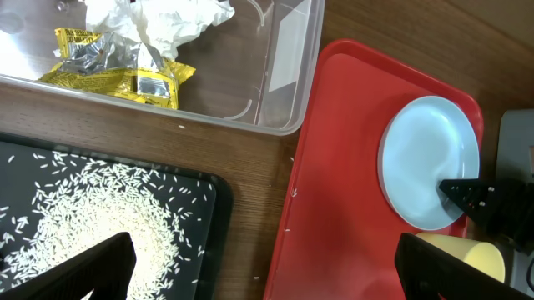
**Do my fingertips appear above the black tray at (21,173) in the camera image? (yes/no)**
no

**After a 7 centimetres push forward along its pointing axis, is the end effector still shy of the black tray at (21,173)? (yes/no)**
yes

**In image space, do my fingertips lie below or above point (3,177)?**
below

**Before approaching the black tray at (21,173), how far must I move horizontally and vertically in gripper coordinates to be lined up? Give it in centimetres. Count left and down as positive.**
21.6, 4.9

